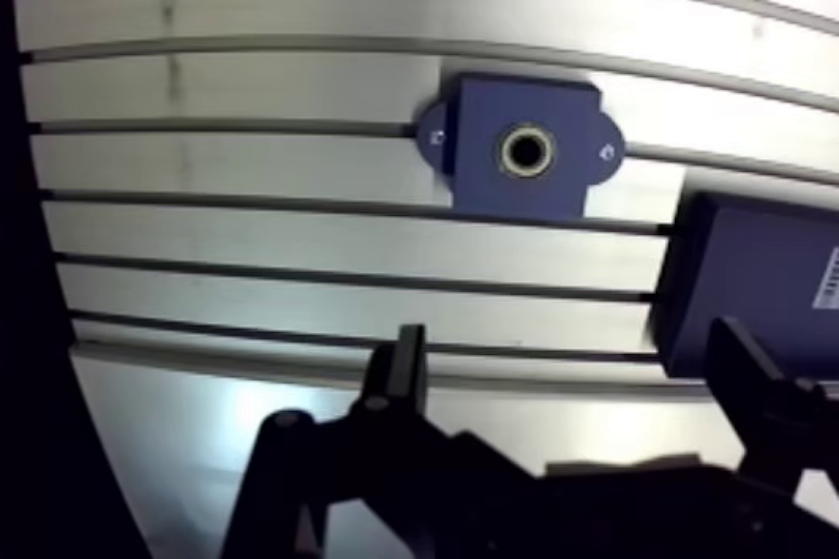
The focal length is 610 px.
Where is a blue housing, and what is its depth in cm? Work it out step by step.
Pixel: (484, 163)
Edges: (414, 137), (624, 155)
Size in pixels = √((624 − 414)² + (155 − 137)²) = 211 px
True size ≈ 12.0 cm
Depth = focal length × true size ÷ size in pixels = 610 × 12.0 ÷ 211 = 34.7 cm
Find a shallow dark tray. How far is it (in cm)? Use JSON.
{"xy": [792, 289], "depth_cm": 38.5}
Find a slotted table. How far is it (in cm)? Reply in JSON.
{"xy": [239, 226], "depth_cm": 37.0}
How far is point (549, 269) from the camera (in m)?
0.384
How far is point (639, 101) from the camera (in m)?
0.331
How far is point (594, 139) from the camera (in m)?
0.332
